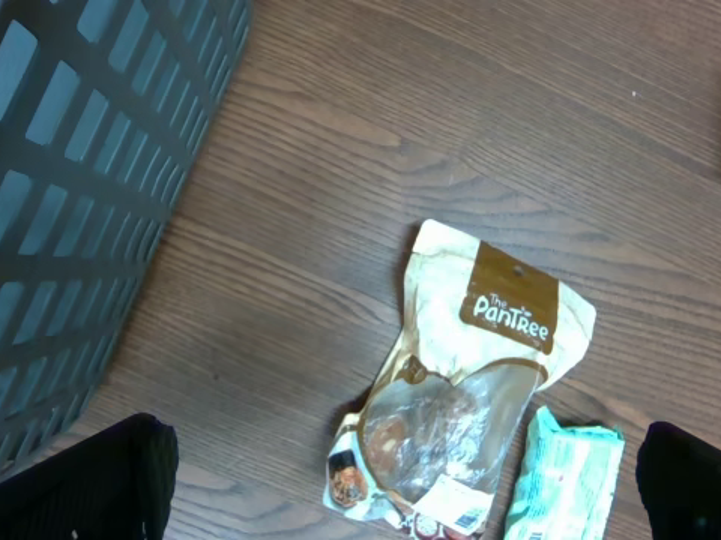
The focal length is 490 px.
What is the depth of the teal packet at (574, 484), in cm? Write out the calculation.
Real span ≈ 7.1 cm
Edge pixels: (522, 472), (613, 494)
Span in the image = √((613 − 522)² + (494 − 472)²) = 94 px
Distance from the camera = focal length × real span ÷ span in the image = 490 × 7.1 ÷ 94 = 37.0 cm
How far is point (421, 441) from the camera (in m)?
0.329
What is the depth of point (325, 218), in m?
0.367
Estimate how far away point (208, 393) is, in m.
0.351
